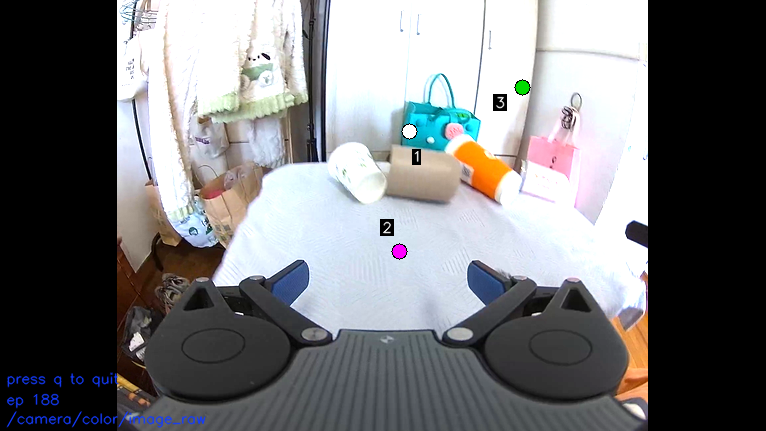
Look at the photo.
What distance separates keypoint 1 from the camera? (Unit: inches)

~34.4 in

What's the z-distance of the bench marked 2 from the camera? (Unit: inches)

~10.6 in

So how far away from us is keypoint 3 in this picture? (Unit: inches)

~40.3 in

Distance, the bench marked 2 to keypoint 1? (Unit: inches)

~27.1 in

